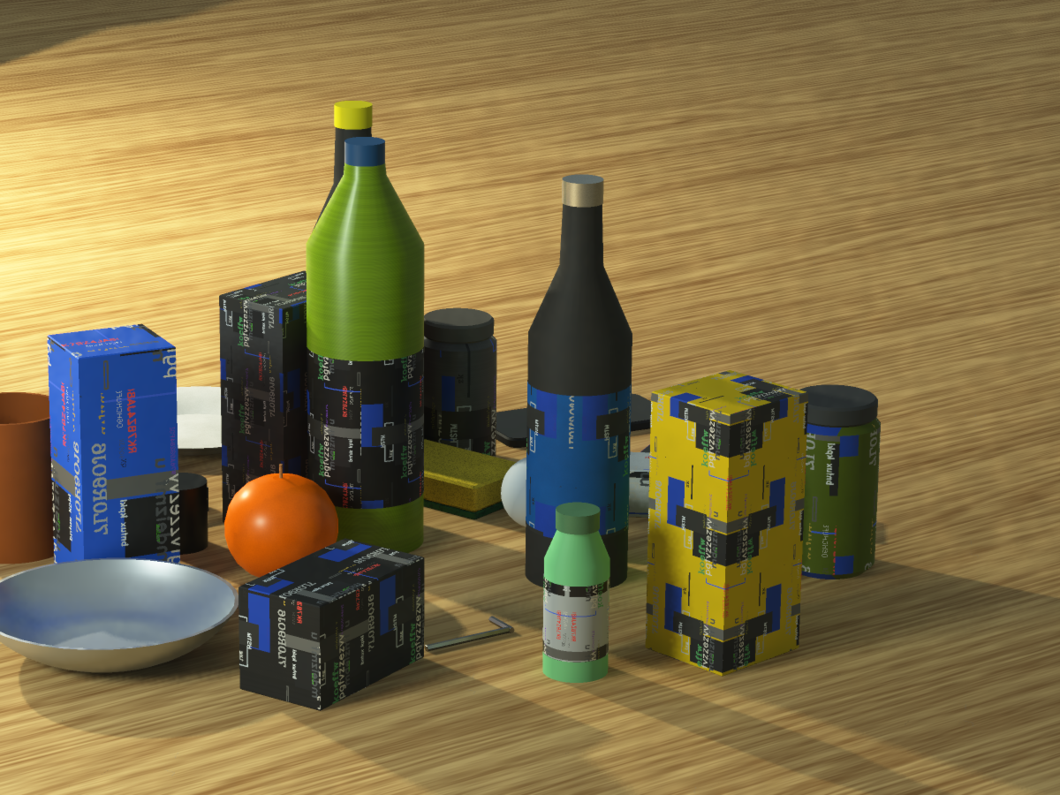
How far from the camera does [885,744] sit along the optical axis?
216.0 centimetres

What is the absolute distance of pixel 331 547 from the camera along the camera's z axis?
2293mm

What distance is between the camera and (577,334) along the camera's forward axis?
93.44 inches

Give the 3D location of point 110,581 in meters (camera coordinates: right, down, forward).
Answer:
(-0.300, 0.132, 2.372)

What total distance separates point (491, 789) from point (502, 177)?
168.6 cm

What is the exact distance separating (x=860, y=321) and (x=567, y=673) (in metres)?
0.967

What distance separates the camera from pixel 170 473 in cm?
239.0

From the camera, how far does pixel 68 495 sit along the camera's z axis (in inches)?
94.15

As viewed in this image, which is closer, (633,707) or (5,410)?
(633,707)

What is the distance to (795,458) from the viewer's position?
227.4 cm

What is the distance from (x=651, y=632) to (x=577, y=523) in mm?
125

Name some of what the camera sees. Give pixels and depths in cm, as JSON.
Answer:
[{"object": "bowl", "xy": [112, 612], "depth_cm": 235.6}]

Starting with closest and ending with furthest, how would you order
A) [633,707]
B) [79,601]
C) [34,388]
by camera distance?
1. [633,707]
2. [79,601]
3. [34,388]

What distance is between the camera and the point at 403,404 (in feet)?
8.088

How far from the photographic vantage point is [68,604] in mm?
2354

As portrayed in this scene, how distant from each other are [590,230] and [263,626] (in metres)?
0.385

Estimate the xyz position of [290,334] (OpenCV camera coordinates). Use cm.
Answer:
(-18.0, -4.7, 248.6)

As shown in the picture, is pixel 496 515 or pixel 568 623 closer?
pixel 568 623
